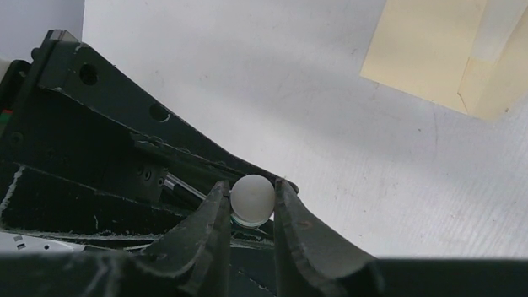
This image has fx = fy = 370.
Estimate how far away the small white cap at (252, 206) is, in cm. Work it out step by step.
Physical span ≈ 2.0 cm
Endpoints: (252, 175), (252, 227)
Span in pixels = 227 - 175 = 52 px
Depth = focal length × physical span / span in pixels = 370 × 2.0 / 52 = 14.2 cm
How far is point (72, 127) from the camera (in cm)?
14.5
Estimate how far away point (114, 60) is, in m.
0.62
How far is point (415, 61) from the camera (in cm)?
34.5
